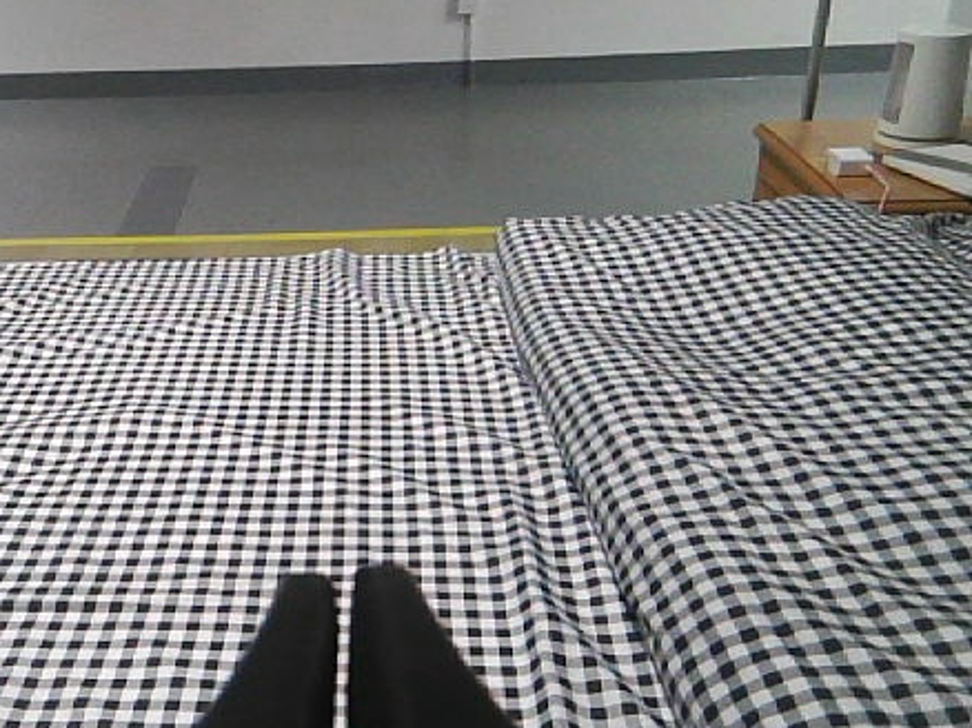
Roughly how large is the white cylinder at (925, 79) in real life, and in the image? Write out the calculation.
Actual span: about 17.6 cm
Endpoints: (917, 139), (933, 30)
Apparent span = sqrt((933 - 917)^2 + (139 - 30)^2) = 110 px
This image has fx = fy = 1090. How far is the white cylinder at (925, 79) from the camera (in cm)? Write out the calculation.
Depth = focal length * actual span / apparent span = 1090 * 17.6 / 110 = 174.4 cm
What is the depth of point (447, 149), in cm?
382.1
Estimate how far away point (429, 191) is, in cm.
341.8
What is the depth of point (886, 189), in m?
1.638
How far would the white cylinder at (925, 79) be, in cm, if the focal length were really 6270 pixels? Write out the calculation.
Depth = focal length * actual span / apparent span = 6270 * 17.6 / 110 = 1003.2 cm
